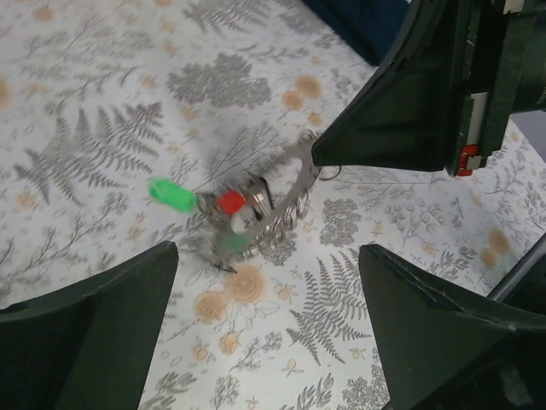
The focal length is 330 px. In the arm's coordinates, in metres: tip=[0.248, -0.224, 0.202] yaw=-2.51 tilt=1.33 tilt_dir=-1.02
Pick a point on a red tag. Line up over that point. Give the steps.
Red tag: at (232, 201)
Spot straight below the gripper: (203, 311)
Gap right in the image: about 0.016 m
Gap up in the image: about 0.103 m
Image right, in the arm's axes = (cos(yaw), sin(yaw)) = (cos(-2.51), sin(-2.51)) = (-0.807, -0.590)
Image up, in the arm's axes = (-sin(yaw), cos(yaw)) = (0.590, -0.807)
Move = gap right * image right + gap up * image up = 0.016 * (-0.807, -0.590) + 0.103 * (0.590, -0.807) = (0.048, -0.093) m
Target = tip + move = (0.248, -0.224) + (0.048, -0.093) = (0.296, -0.317) m
Length of the move = sqrt(0.048^2 + (-0.093)^2) = 0.105 m
Lined up already (within 0.02 m)? 0.105 >= 0.02, so no
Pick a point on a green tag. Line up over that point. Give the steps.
Green tag: at (165, 191)
Spot straight below the gripper: (203, 311)
Gap right in the image: about -0.049 m
Gap up in the image: about 0.115 m
Image right, in the arm's axes = (cos(yaw), sin(yaw)) = (cos(-2.51), sin(-2.51)) = (-0.807, -0.590)
Image up, in the arm's axes = (-sin(yaw), cos(yaw)) = (0.590, -0.807)
Move = gap right * image right + gap up * image up = -0.049 * (-0.807, -0.590) + 0.115 * (0.590, -0.807) = (0.107, -0.064) m
Target = tip + move = (0.248, -0.224) + (0.107, -0.064) = (0.355, -0.288) m
Length of the move = sqrt(0.107^2 + (-0.064)^2) = 0.125 m
Lined up already (within 0.02 m)? 0.125 >= 0.02, so no
